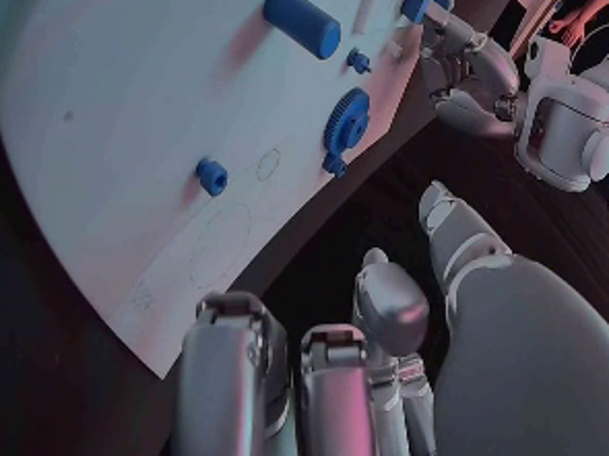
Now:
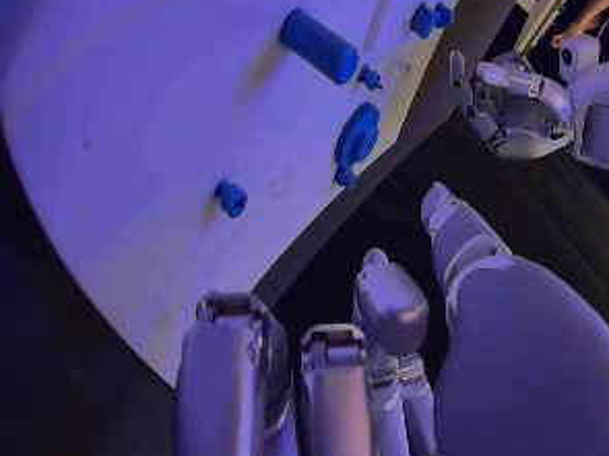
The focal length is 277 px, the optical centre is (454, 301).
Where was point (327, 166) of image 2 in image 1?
[315, 151]
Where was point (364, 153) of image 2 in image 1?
[354, 140]
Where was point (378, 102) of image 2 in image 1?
[368, 87]
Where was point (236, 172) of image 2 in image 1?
[217, 150]
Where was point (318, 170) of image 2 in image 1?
[306, 155]
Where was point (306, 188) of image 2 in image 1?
[293, 174]
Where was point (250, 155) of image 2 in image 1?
[233, 134]
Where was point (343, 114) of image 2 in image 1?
[332, 98]
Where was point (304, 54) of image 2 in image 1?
[287, 30]
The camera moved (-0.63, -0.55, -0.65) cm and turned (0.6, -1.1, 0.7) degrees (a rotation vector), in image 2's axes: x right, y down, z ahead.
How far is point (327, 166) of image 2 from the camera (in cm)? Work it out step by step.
Same point in image 1: (315, 151)
Lens distortion: too large to triangulate
Depth by eye ≈ 24.3 cm
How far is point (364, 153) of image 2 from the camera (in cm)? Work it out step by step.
Same point in image 1: (354, 140)
Lens distortion: too large to triangulate
Depth by eye ≈ 26.2 cm
